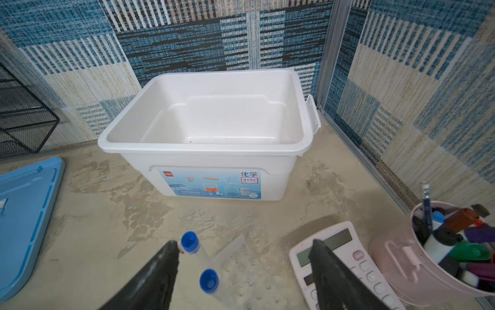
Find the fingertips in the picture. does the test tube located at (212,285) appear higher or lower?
lower
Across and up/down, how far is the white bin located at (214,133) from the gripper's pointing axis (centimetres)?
8.1 to the left, 9.1 down
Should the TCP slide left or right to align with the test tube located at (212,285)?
left
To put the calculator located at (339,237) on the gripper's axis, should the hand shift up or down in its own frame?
down
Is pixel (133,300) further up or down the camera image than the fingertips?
down
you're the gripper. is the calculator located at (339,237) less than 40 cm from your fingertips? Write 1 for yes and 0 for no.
1
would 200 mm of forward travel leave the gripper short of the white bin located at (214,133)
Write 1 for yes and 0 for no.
1
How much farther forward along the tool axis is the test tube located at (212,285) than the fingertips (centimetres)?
2.3
